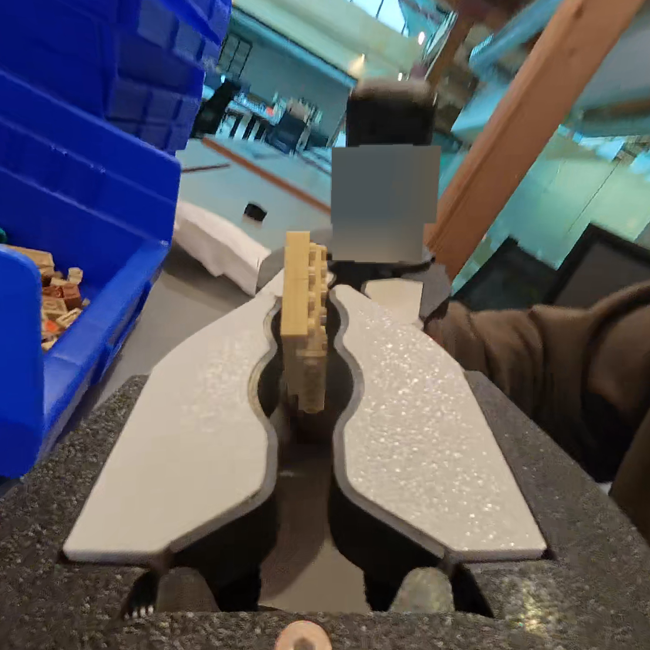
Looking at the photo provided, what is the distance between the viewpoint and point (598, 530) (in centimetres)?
6.7

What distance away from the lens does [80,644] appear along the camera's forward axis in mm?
49

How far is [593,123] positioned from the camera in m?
5.111

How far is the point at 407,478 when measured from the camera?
7.4 cm

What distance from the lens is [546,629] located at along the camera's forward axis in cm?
5.6

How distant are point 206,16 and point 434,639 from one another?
1.472ft

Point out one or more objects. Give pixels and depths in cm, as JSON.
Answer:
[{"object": "tan brick assembly", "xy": [302, 316], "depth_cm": 11.5}]

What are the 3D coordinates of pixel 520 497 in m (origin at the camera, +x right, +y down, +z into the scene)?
(0.029, 0.026, 0.071)

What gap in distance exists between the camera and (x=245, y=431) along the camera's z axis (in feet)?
0.266

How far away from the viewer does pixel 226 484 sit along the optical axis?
0.071 m

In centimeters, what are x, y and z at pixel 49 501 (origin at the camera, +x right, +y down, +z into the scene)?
(-4.1, 2.6, 6.8)

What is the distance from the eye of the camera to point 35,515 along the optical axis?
0.216 feet
